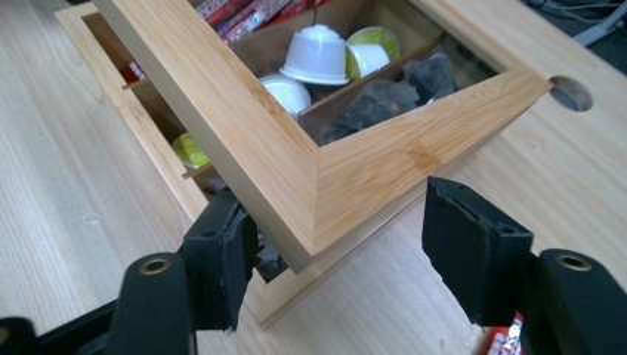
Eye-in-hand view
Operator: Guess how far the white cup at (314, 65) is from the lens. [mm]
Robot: 220 mm.
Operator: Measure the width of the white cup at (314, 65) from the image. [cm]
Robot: 4.2 cm.
